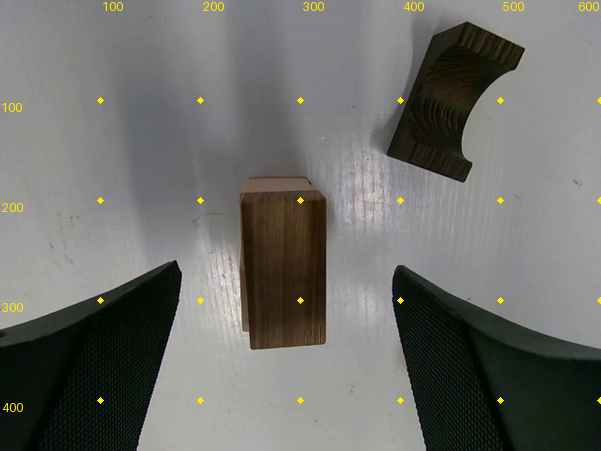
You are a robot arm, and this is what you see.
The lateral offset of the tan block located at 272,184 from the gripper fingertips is 6 mm left.
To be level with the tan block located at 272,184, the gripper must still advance 32 mm.
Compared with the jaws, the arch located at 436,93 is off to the right.
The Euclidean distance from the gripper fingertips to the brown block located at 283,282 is 13 mm.
